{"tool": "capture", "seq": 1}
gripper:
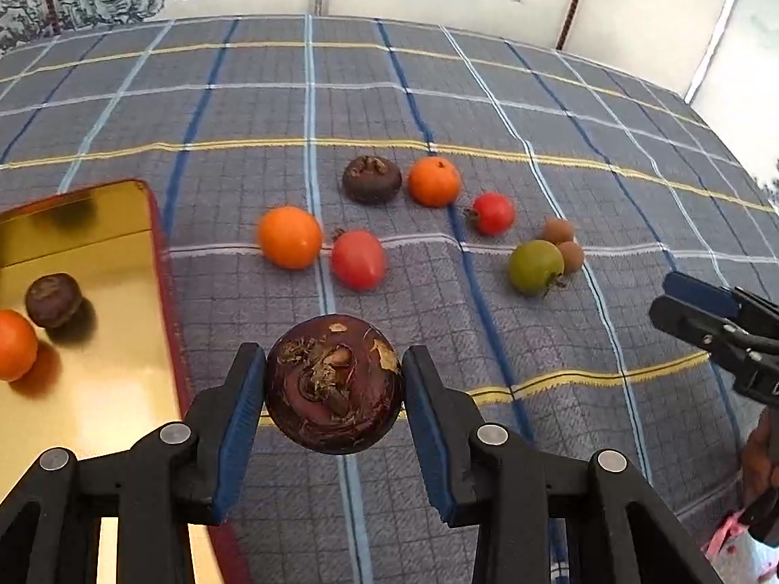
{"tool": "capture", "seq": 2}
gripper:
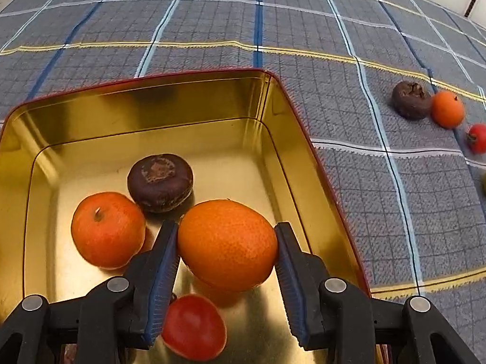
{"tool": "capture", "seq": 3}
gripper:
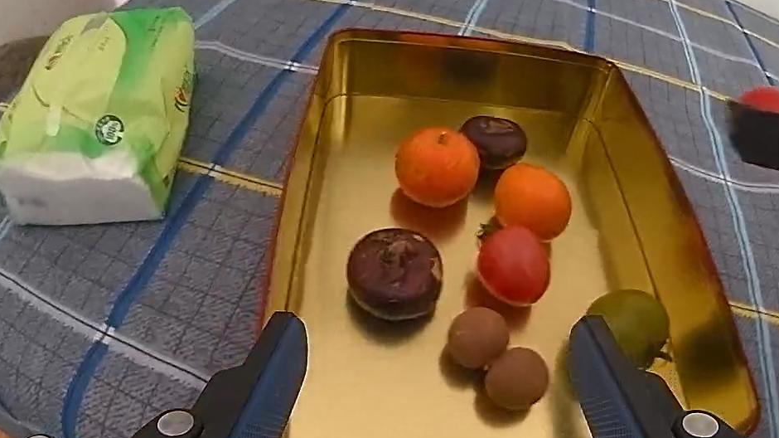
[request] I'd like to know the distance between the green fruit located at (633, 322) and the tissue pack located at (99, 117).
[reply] 26.0 centimetres
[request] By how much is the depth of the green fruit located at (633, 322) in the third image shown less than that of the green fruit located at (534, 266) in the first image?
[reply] 4.8 centimetres
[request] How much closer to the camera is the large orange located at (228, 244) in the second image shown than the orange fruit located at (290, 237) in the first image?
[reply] 14.1 centimetres
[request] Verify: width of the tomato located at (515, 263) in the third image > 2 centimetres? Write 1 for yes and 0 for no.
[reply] 1
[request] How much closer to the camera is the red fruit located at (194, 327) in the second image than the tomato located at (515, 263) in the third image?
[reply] 9.8 centimetres
